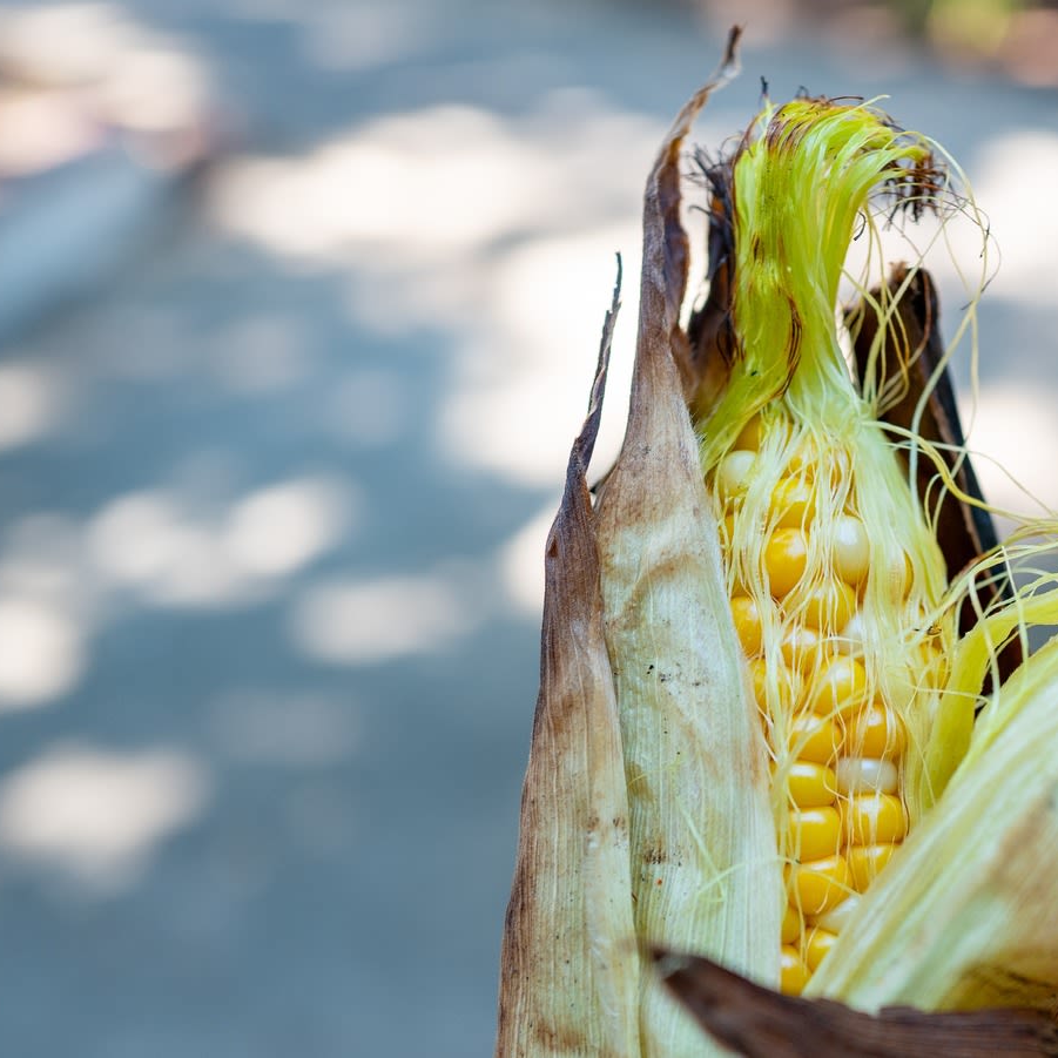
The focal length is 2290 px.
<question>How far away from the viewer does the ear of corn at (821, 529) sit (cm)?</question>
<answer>41.8cm</answer>
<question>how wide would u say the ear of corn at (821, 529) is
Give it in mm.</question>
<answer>36mm</answer>
